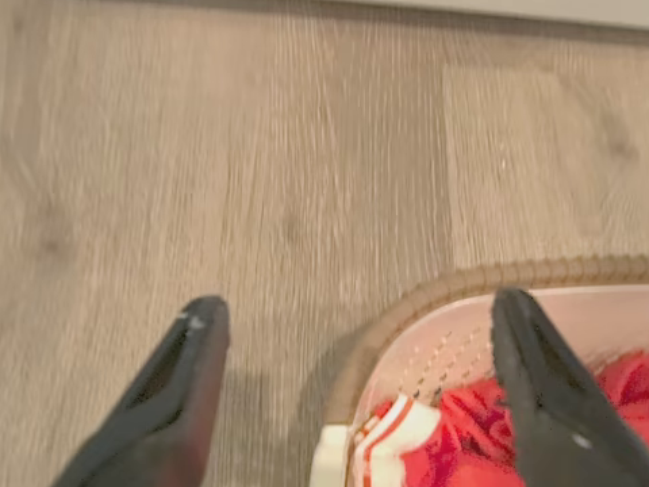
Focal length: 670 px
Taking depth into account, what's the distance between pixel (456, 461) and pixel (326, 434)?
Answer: Approximately 11.9 centimeters.
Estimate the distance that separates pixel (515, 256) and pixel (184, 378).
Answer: Approximately 35.2 centimeters.
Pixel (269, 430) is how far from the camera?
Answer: Approximately 36.4 centimeters.
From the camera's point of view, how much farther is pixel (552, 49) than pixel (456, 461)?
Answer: Approximately 15.8 centimeters.
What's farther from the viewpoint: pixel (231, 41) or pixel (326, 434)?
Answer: Pixel (231, 41).
